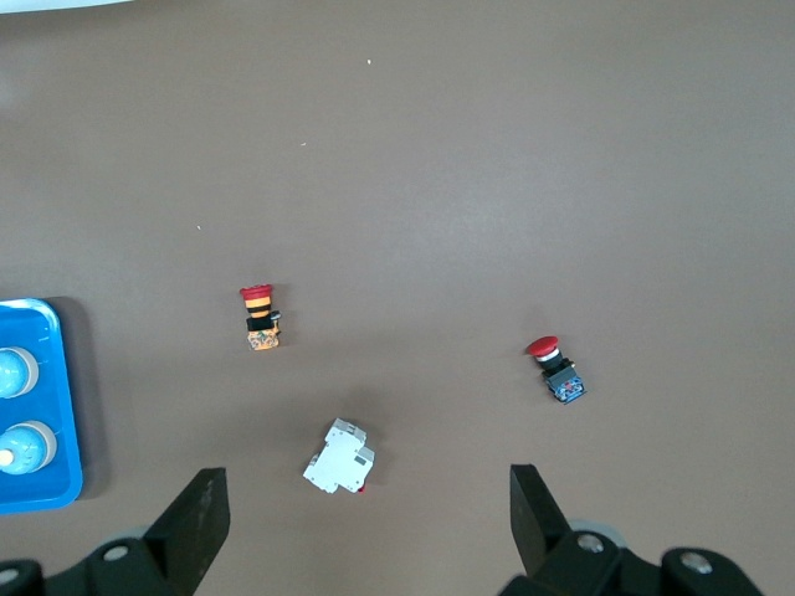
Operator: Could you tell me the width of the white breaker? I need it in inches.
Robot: 2.5in
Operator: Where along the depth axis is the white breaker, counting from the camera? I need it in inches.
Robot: 22.8in
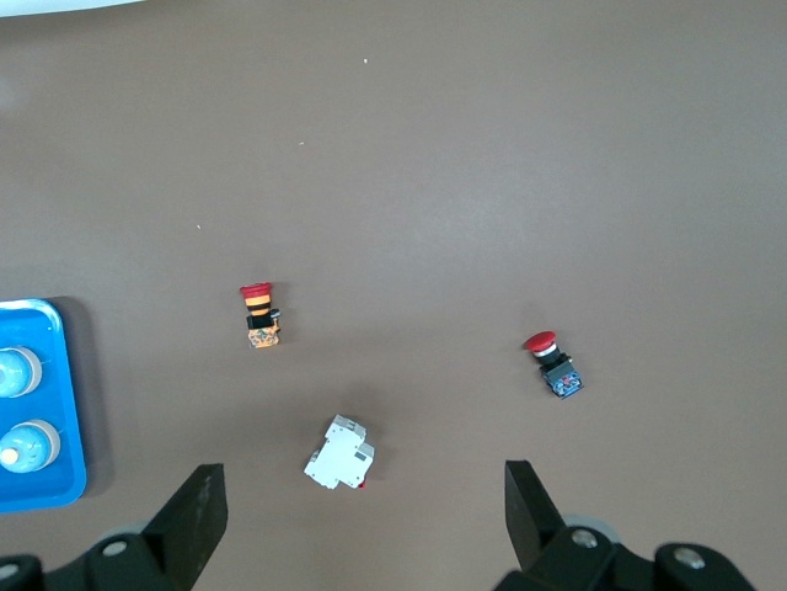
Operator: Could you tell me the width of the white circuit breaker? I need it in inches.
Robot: 2.5in
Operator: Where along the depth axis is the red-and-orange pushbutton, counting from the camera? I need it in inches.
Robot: 22.8in
